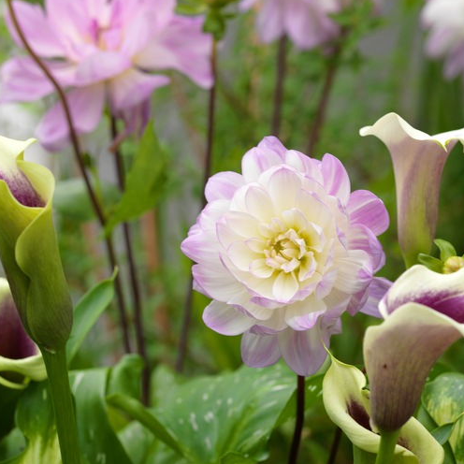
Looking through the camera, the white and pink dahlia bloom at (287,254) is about 58 cm away.
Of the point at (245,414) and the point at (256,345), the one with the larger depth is the point at (245,414).
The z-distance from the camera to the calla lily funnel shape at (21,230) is 54 cm.
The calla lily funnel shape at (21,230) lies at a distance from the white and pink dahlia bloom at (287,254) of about 12 cm.
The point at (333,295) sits 58 cm from the camera.
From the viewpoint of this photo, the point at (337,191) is 58 cm away.
